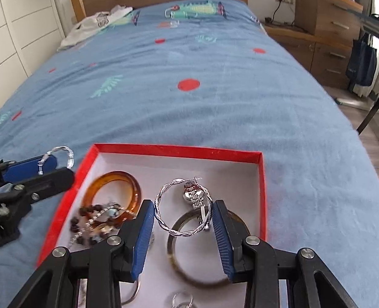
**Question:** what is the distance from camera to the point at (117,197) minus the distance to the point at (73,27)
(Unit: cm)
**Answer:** Looks like -86.9cm.

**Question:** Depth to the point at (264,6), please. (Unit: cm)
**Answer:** Looks like 114.4cm.

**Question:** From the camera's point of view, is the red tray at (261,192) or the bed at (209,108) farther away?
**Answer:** The bed is the more distant one.

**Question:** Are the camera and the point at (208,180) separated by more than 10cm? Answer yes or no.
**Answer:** Yes

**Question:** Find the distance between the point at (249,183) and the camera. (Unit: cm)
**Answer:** The point at (249,183) sits about 18.6cm away.

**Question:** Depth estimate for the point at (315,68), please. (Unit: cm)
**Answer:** 114.3cm.

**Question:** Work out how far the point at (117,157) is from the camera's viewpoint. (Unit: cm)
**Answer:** Looks like 22.6cm.

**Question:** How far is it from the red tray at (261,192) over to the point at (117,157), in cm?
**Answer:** It comes to 17.3cm.

